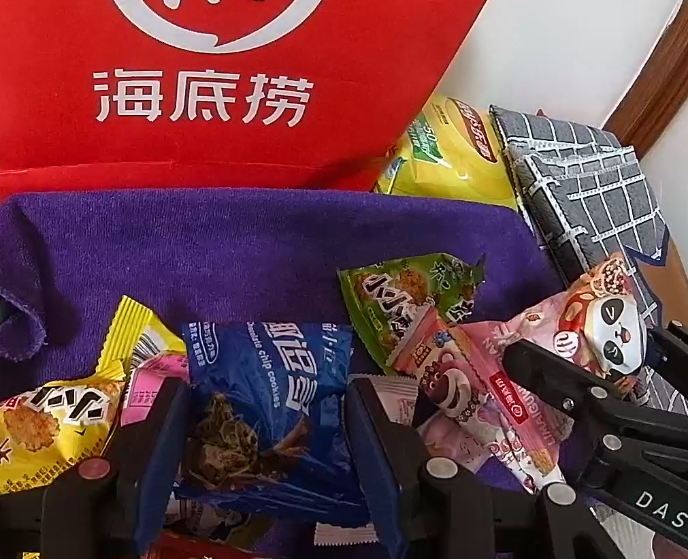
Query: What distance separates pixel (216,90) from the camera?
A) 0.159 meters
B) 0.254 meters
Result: A
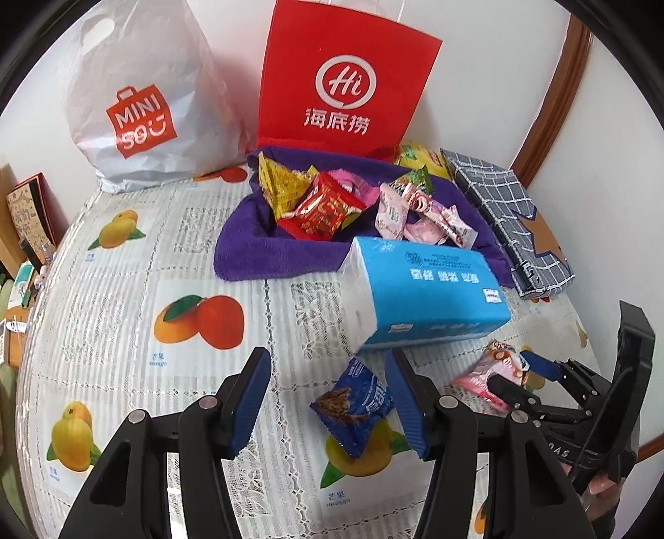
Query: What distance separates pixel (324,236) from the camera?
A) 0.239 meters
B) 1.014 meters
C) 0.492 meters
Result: A
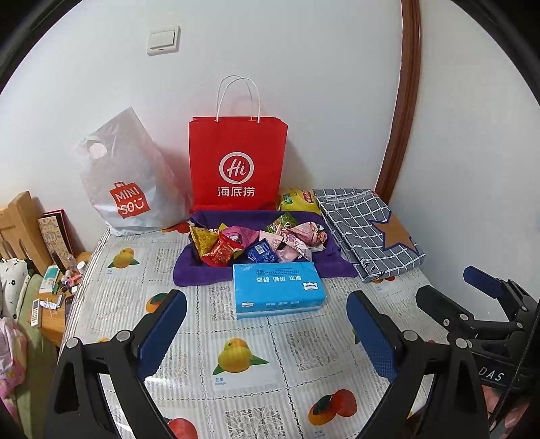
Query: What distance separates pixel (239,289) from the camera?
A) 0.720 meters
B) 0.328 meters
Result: B
